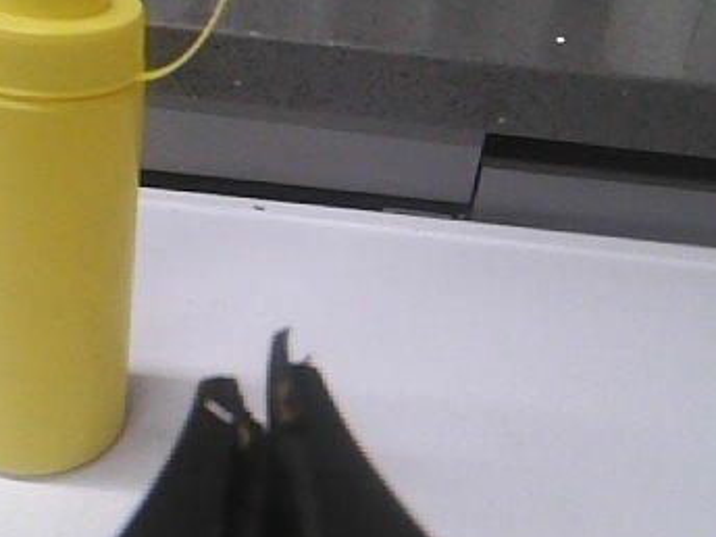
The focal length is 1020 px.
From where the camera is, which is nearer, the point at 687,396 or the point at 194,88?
the point at 687,396

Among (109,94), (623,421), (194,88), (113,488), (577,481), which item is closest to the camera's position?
(109,94)

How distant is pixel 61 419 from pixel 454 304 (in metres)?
0.21

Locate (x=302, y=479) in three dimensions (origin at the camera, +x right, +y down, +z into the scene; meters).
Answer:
(-0.005, 0.018, 0.090)

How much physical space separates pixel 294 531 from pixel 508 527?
1.012 ft

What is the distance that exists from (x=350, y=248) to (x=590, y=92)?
145mm

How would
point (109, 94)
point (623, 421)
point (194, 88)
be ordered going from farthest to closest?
point (194, 88) > point (623, 421) > point (109, 94)

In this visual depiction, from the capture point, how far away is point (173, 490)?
88mm

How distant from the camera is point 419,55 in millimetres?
521

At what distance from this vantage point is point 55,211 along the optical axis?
0.996 feet

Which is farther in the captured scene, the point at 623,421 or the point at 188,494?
the point at 623,421

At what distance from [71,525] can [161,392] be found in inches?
3.07

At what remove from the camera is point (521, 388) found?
452mm

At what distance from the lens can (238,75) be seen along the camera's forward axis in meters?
0.52

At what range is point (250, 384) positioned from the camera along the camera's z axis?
424 mm

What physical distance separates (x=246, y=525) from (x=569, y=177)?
0.51 metres

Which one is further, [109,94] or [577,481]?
[577,481]

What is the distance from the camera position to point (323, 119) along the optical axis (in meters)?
0.54

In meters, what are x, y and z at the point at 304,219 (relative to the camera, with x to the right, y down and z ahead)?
(-0.028, -0.026, 0.551)

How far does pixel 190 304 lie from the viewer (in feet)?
1.53

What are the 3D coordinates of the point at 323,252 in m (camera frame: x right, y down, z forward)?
(-0.017, -0.008, 0.524)

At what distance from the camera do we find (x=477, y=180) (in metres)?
0.58

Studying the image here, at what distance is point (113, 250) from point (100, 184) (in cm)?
2.8
